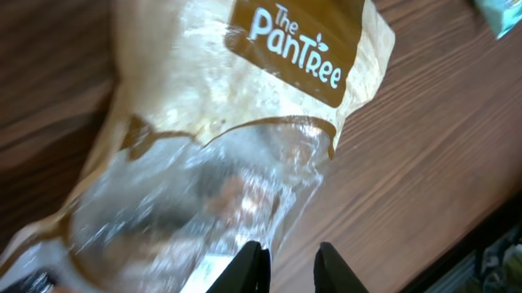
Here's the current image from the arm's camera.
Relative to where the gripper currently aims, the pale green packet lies 15 centimetres to the right and 8 centimetres up.
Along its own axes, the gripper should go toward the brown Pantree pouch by 1 centimetre to the left and 5 centimetres up.
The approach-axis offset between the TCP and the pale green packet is 15 centimetres.
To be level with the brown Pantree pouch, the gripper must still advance 5 centimetres.
